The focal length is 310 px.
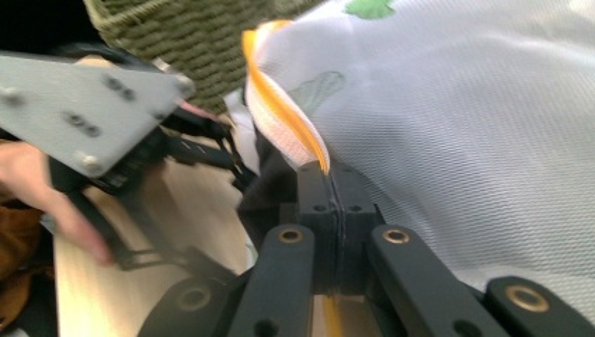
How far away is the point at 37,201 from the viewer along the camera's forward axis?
0.199 metres

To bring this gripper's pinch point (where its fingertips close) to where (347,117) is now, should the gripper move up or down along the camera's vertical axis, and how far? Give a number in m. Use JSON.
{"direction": "up", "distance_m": 0.025}

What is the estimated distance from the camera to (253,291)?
54mm

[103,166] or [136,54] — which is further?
[136,54]

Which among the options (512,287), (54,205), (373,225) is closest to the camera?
(512,287)

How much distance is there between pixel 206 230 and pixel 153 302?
0.193 feet

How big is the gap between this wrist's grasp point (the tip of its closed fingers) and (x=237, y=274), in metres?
0.128

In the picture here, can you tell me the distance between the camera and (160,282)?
0.704 feet

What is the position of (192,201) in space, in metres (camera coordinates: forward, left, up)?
(0.252, 0.086, -0.028)

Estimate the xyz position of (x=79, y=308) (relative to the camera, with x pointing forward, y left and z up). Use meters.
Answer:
(0.215, 0.155, -0.100)

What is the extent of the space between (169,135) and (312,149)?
120 millimetres

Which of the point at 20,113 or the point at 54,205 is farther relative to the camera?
the point at 54,205

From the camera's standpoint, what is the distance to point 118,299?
0.700 feet

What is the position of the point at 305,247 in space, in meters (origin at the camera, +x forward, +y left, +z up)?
(0.065, -0.002, -0.017)

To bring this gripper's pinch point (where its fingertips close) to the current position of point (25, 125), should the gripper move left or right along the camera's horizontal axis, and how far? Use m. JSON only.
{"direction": "left", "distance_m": 0.110}

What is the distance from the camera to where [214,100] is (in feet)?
1.004

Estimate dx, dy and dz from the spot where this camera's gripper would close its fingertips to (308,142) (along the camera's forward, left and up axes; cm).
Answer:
(-0.4, 0.5, 1.6)

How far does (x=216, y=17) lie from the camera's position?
0.262 m

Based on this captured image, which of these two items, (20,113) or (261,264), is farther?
(20,113)

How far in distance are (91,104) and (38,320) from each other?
0.293 metres

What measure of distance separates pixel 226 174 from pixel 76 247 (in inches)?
5.26

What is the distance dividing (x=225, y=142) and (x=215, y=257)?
8.3cm

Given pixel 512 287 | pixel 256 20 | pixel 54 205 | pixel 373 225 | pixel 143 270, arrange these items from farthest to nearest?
pixel 256 20 → pixel 143 270 → pixel 54 205 → pixel 373 225 → pixel 512 287

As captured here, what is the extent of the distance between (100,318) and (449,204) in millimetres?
235

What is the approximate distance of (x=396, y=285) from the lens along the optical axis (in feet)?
0.186

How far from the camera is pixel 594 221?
0.075 meters

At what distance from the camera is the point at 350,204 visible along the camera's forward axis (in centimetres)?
8.1
